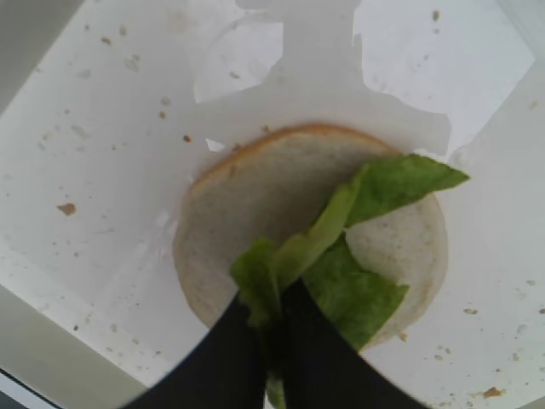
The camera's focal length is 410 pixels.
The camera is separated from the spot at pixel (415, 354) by 17.6 centimeters.
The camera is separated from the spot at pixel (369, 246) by 13.9 centimeters.
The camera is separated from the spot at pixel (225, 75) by 13.1 centimeters.
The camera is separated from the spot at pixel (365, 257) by 14.1 centimeters.
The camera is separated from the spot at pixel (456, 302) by 16.2 centimeters.
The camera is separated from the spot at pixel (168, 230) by 15.8 centimeters.
